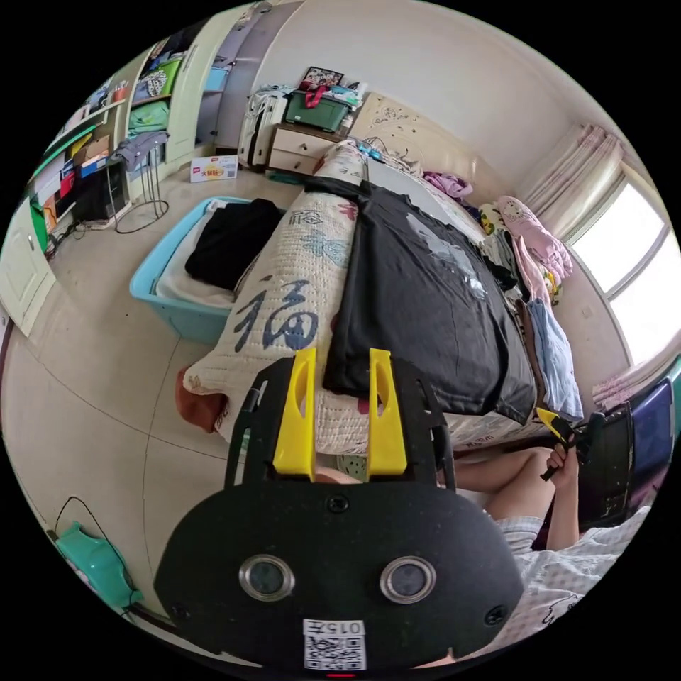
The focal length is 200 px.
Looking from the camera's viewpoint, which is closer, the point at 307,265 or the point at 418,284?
the point at 307,265

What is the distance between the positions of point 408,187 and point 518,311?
85.9 cm

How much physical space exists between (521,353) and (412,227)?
1.495 ft

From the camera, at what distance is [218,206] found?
0.567 m

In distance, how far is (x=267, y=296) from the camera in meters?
0.221

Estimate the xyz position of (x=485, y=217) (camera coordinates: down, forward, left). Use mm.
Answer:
(-1260, 1389, -1381)

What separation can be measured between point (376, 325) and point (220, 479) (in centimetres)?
65.8

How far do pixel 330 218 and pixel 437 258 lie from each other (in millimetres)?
266

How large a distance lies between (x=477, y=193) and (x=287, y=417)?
287.1cm

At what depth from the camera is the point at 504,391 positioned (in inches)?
12.10

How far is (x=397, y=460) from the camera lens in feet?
0.203

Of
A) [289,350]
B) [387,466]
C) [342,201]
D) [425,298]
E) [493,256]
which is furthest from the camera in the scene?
[493,256]

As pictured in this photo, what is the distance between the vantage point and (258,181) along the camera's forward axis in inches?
50.49

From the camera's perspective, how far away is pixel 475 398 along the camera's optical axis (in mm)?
267

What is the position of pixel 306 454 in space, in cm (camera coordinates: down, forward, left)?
(3.8, 6.4, 1.3)

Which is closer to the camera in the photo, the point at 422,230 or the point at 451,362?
the point at 451,362

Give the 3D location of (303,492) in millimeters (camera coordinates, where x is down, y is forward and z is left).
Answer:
(42, 48, 11)

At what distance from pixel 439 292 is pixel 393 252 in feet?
0.373

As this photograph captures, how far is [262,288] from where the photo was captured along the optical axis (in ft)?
0.763

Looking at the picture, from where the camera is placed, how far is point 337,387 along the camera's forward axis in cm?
18.4

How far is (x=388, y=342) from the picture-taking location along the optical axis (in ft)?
0.756

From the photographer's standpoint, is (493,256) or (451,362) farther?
(493,256)

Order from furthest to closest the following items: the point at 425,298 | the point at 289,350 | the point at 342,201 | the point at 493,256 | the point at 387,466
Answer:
1. the point at 493,256
2. the point at 342,201
3. the point at 425,298
4. the point at 289,350
5. the point at 387,466
